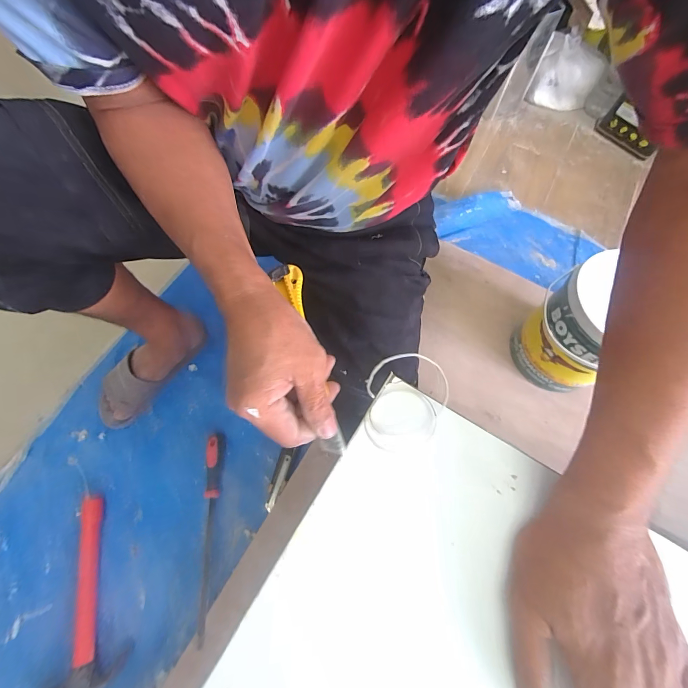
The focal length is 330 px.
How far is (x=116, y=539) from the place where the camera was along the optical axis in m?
0.558

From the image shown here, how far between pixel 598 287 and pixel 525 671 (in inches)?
17.44

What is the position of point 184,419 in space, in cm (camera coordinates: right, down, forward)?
(-30.7, 14.7, 64.3)

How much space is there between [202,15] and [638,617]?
1.349 ft

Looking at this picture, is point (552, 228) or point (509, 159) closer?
point (552, 228)

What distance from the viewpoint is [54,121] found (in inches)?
11.31

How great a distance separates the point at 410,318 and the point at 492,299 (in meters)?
0.340

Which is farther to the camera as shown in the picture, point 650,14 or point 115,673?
point 115,673

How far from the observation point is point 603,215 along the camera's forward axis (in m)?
0.850

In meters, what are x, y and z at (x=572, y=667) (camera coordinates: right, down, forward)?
(0.133, 0.187, 0.189)

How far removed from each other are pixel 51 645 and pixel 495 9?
0.873m

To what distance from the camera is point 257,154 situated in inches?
10.95

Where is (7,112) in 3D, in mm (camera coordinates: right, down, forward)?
(-271, -186, 268)

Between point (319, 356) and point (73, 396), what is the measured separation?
65.9 cm

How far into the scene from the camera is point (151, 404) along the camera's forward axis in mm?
647

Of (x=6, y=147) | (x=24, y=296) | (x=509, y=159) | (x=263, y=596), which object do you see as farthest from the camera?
(x=509, y=159)

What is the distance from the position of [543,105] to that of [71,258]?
1.227m

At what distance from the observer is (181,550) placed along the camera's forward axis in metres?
0.560

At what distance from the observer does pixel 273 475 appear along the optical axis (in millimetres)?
601

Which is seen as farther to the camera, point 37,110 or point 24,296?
point 24,296

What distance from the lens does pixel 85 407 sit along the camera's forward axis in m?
0.646

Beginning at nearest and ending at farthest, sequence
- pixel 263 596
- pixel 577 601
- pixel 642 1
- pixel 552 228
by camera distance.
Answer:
pixel 642 1, pixel 577 601, pixel 263 596, pixel 552 228

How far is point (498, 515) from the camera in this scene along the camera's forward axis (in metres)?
0.244
